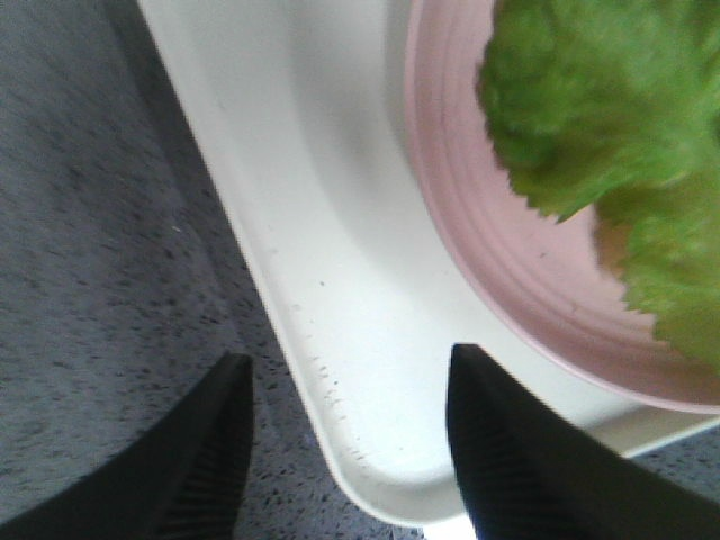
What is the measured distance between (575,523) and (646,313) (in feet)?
0.492

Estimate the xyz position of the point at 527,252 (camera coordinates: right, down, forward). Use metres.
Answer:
(0.064, 0.003, 0.199)

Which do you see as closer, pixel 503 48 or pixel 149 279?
pixel 503 48

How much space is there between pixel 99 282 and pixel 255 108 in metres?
0.090

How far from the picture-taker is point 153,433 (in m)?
0.081

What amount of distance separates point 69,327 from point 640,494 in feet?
0.676

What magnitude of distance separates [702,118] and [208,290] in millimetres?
178

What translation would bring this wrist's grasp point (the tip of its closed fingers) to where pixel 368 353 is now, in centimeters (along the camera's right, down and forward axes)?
(0.8, 1.2, 9.1)

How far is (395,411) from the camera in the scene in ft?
0.692

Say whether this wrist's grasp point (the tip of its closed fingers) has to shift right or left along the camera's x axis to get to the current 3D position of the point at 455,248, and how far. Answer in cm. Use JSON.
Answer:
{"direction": "right", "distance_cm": 3.6}

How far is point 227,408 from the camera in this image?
0.320ft

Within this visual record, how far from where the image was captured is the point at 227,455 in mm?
100

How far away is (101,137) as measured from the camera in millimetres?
214

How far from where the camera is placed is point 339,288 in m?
0.212

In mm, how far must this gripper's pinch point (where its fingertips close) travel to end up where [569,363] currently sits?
93

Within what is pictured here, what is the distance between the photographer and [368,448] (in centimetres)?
21.0

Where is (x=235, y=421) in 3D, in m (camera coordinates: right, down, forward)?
(-0.021, 0.033, 0.105)

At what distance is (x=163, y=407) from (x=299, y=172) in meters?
0.104

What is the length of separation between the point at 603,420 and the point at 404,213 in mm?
105

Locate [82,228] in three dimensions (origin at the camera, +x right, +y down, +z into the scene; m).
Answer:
(-0.102, -0.006, 0.215)

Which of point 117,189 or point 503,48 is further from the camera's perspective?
point 117,189

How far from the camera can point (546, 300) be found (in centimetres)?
19.6

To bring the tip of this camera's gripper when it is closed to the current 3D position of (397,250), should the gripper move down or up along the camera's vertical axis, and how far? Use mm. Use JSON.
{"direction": "up", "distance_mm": 28}

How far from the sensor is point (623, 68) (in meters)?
0.178

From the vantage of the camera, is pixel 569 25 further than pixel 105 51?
No
